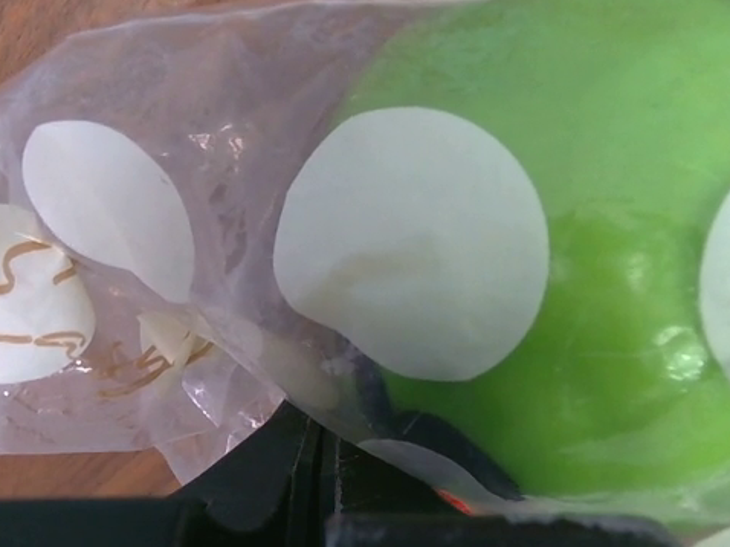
- camera-to-point x=25, y=396 distance: 142 mm
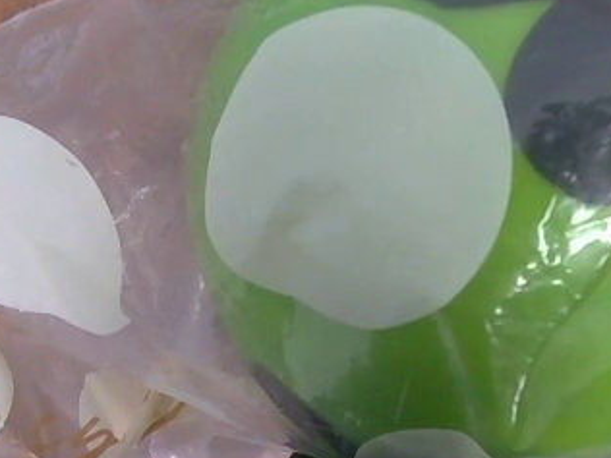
- camera-to-point x=126, y=317 distance: 126 mm
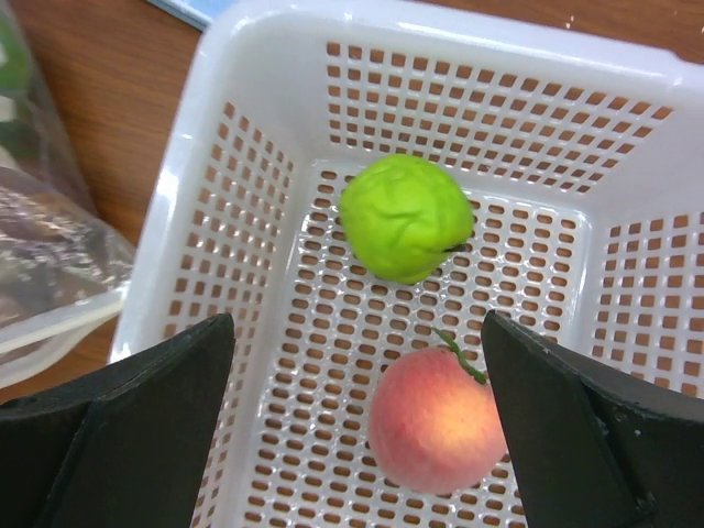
- camera-to-point x=420, y=200 distance: 212 mm
